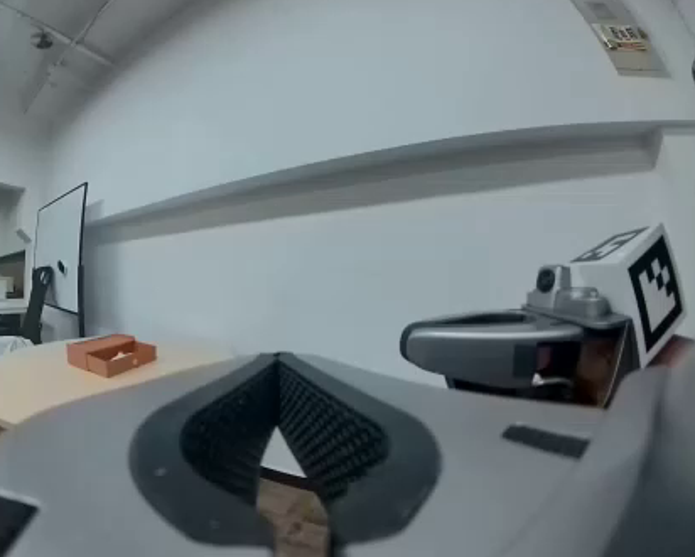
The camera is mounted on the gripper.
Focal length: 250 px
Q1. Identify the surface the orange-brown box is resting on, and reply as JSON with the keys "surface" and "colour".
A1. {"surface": "table", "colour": "light beige"}

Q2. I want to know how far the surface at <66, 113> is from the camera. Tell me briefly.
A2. The z-distance from the camera to the surface at <66, 113> is 1327 mm.

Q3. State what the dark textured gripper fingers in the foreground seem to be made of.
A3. Rubber or soft plastic

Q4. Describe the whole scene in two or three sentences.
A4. A close-up gripper with dark, textured fingers fills the foreground, and a second grey device with a black-and-white patterned marker block sits to the right. On the left, an orange-brown box rests on a light-coloured table. Behind them are a plain pale wall with a long recessed ledge and a board on a stand.

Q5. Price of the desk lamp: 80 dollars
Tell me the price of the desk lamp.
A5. 80 dollars

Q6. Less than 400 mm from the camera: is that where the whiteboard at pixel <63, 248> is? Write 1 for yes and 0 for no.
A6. 0

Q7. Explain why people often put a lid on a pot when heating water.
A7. A lid traps heat and steam, so the water boils faster and uses less energy.

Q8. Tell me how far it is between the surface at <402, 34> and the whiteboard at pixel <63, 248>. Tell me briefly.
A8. The surface at <402, 34> and the whiteboard at pixel <63, 248> sit about 2395 mm from each other.

